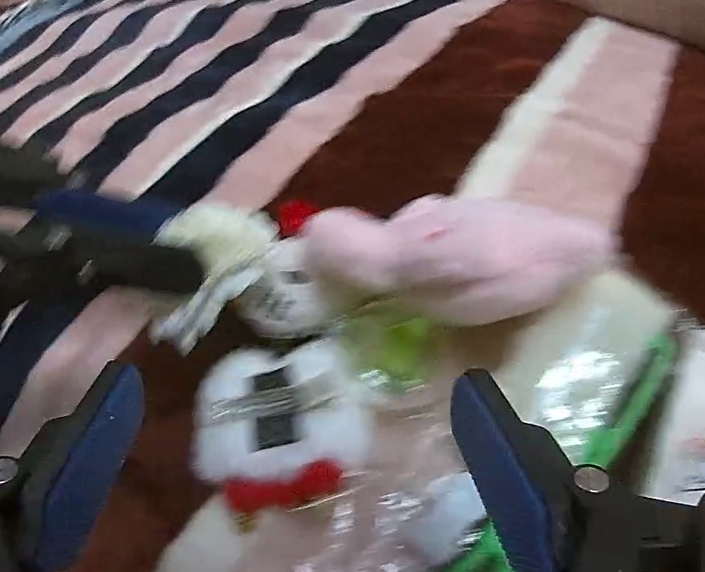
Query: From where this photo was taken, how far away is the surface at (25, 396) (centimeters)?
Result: 19.7
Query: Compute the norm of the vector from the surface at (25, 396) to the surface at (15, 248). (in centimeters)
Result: 12.4
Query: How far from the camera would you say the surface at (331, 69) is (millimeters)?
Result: 307
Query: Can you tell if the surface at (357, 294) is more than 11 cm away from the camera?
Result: Yes.
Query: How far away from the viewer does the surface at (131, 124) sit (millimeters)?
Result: 298
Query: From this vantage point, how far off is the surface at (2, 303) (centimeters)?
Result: 10.7
